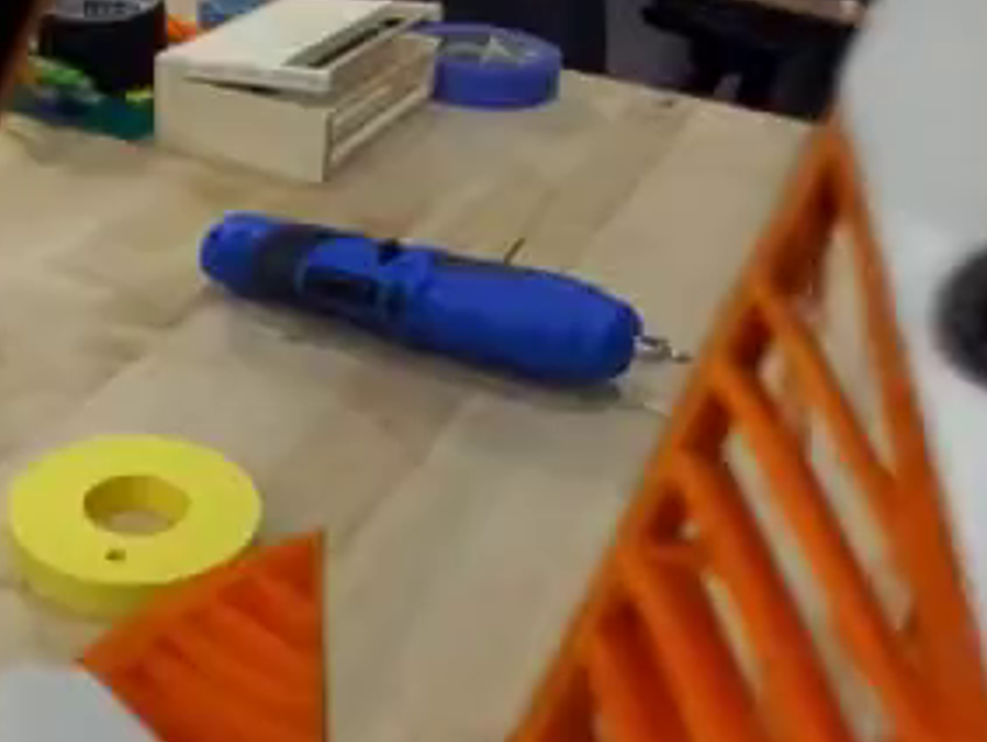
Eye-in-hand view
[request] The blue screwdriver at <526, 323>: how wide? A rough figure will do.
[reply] 4 cm
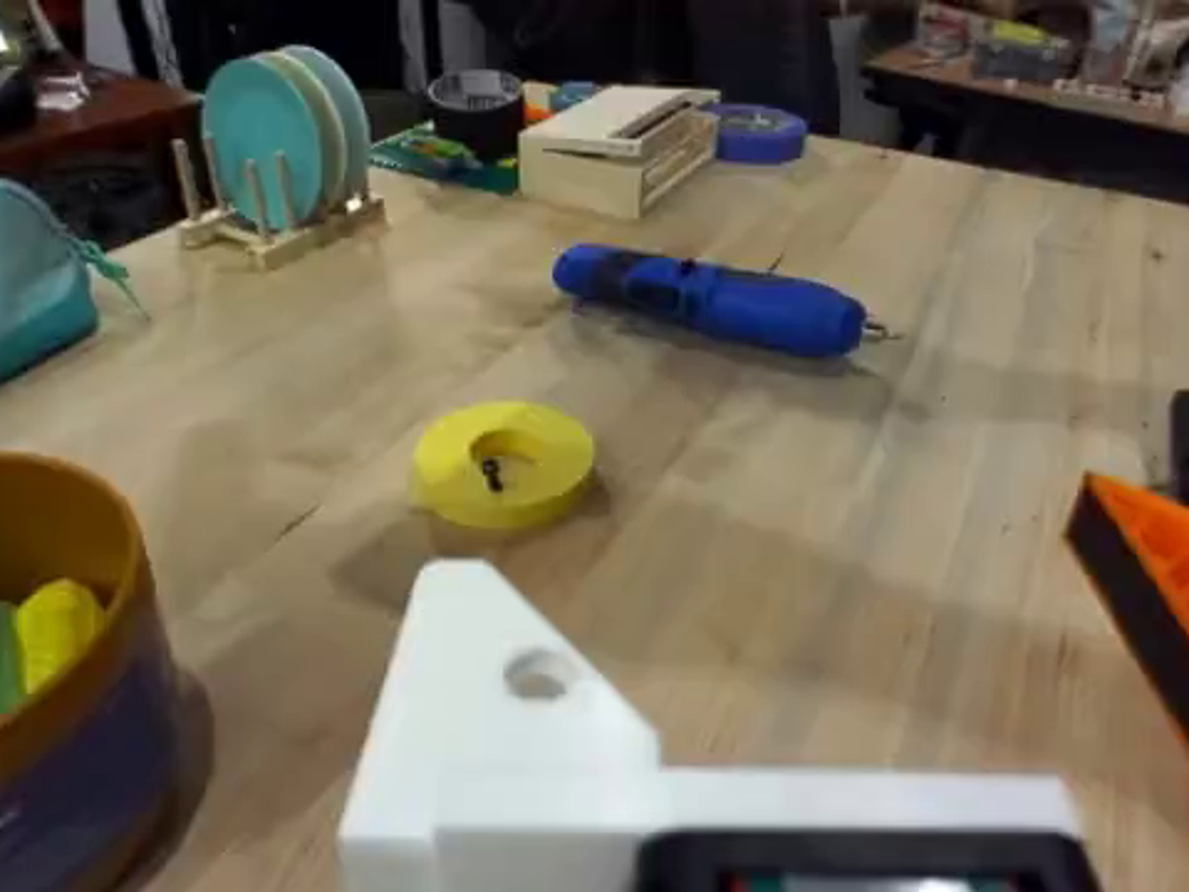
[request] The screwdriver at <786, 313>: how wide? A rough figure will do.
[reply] 4 cm
